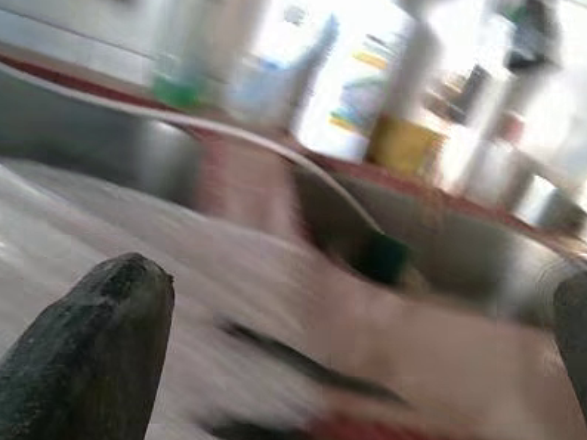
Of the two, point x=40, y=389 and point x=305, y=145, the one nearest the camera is point x=40, y=389.
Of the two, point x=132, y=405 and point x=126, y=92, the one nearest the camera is point x=132, y=405.
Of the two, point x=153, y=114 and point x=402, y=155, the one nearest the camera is point x=153, y=114.
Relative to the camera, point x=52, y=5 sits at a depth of 29 inches.
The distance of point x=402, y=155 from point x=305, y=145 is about 6 inches.
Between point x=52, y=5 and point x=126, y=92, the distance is 5 inches.
